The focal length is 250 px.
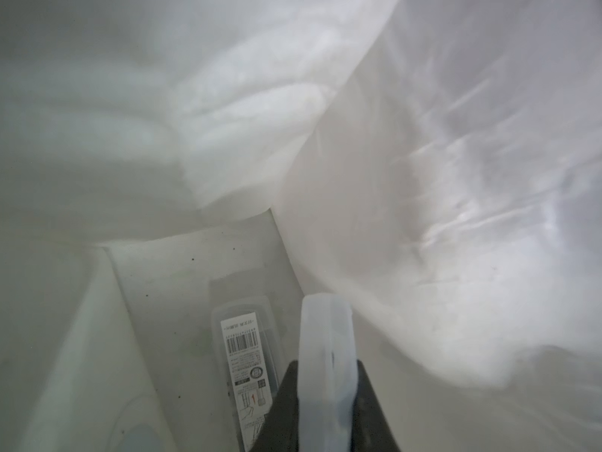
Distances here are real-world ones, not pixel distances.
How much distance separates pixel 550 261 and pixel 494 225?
0.052ft

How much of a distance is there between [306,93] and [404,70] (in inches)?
1.02

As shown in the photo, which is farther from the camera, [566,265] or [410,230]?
[410,230]

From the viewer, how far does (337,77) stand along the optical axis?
0.233 feet

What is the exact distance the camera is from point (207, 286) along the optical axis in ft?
0.627

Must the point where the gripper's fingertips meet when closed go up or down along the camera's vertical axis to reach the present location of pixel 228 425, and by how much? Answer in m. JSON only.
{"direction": "down", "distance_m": 0.079}

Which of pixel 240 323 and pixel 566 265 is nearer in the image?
pixel 566 265

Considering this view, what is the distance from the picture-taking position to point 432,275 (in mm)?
91

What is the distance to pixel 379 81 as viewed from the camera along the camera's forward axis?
7.0 cm

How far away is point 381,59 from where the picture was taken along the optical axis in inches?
2.58

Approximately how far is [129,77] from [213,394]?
0.640 feet

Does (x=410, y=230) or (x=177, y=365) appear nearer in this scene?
(x=410, y=230)

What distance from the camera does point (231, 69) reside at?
45 mm

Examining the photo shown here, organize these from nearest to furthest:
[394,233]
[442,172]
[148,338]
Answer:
[442,172] < [394,233] < [148,338]

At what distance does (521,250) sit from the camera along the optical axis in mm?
65

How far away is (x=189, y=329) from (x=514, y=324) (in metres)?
0.186

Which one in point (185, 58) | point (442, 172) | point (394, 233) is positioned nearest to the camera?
point (185, 58)

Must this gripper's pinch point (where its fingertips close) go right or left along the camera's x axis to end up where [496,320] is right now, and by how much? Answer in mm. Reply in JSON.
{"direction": "right", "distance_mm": 62}

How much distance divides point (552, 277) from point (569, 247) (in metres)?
0.011

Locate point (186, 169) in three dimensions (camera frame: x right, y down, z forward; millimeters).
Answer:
(-32, -15, 73)

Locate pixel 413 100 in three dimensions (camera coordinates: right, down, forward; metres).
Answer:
(0.030, -0.032, 0.067)

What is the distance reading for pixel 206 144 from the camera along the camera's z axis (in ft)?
0.210

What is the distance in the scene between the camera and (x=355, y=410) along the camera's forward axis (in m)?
0.069

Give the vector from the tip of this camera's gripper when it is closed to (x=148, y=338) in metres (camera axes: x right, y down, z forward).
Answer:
(-0.108, 0.019, 0.081)

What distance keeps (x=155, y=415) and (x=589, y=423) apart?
21.5cm

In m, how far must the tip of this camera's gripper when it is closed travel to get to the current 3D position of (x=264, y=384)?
0.115

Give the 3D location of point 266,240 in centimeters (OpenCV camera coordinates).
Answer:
(-2.7, 1.2, 20.8)
